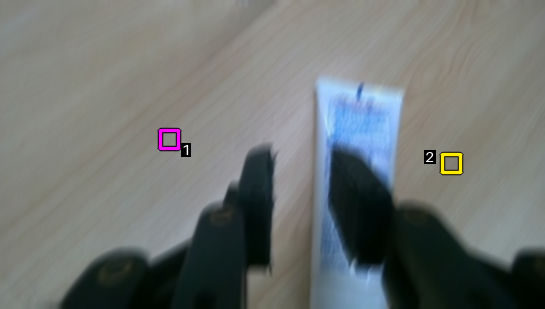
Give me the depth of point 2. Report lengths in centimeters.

Looking through the camera, point 2 is about 19 centimeters away.

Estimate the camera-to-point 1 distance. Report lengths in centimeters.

Point 1 is at a depth of 19 centimeters.

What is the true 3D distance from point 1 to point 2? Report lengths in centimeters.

The distance from point 1 to point 2 is 19 centimeters.

